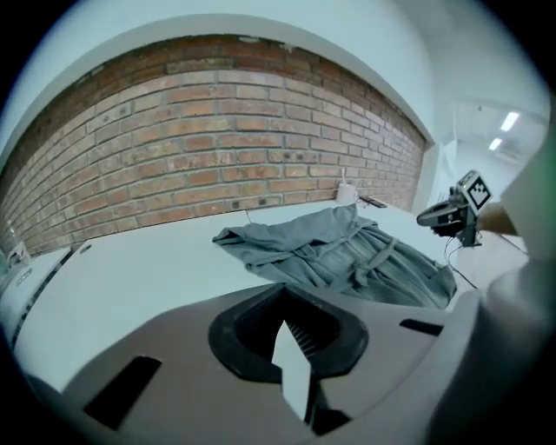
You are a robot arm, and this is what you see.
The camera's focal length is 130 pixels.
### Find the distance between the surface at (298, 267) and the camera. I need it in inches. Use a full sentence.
From where the picture was taken, the surface at (298, 267) is about 10 in away.

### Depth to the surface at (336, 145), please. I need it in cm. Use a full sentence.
The surface at (336, 145) lies at roughly 55 cm from the camera.

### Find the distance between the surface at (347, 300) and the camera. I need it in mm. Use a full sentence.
From the viewpoint of this photo, the surface at (347, 300) is 71 mm away.

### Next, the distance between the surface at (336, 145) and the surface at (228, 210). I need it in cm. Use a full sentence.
A string stretched from the surface at (336, 145) to the surface at (228, 210) would measure 57 cm.

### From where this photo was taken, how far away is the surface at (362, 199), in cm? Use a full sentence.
The surface at (362, 199) has a depth from the camera of 70 cm.

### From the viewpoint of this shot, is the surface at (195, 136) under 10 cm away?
No

